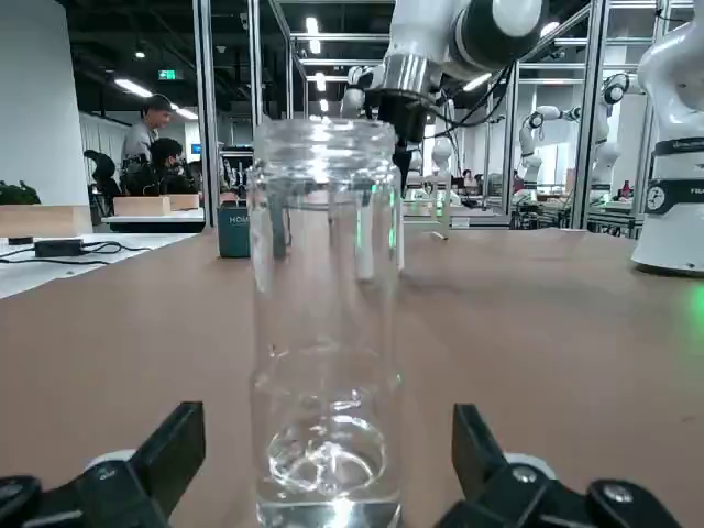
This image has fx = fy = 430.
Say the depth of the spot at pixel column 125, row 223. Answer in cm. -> It's roughly 203.7 cm from the lens.
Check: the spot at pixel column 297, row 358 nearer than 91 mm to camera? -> No
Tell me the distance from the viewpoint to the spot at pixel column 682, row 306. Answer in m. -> That's 0.503 m.
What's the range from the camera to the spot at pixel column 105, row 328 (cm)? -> Roughly 43.0 cm from the viewpoint.
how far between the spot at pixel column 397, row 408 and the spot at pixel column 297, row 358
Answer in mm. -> The distance is about 158 mm.
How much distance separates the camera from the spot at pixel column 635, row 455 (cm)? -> It's about 22.4 cm away.
